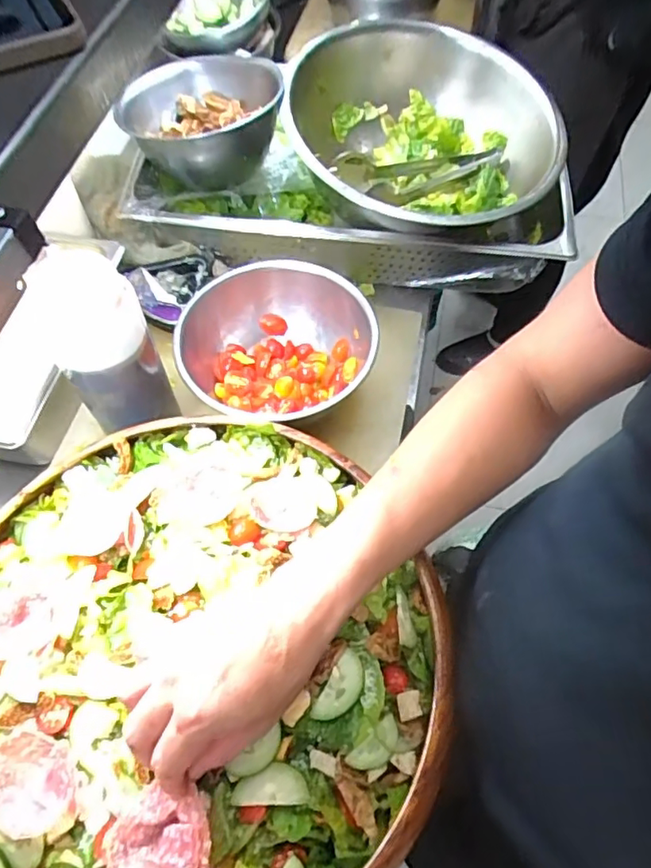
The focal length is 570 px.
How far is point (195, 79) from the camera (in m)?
0.643
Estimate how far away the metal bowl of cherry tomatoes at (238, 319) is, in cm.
58.1
